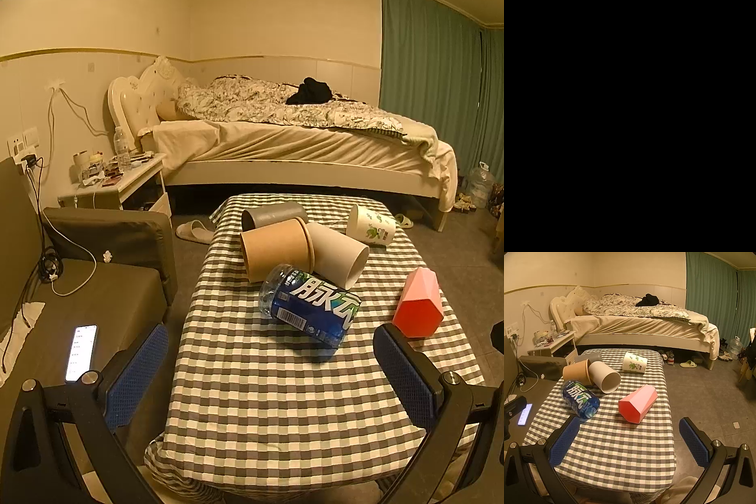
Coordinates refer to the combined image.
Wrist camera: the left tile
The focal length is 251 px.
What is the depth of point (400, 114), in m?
2.260
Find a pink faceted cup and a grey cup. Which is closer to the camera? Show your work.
Pink faceted cup: at (420, 305), depth ≈ 25.3 cm
Grey cup: at (273, 215), depth ≈ 39.4 cm
Depths: 25.3 < 39.4
Closer: pink faceted cup
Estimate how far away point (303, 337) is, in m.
0.288
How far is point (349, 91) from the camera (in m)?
2.147
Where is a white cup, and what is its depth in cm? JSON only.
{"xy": [338, 254], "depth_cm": 32.3}
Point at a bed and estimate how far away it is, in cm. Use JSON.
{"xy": [300, 146], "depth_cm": 120.6}
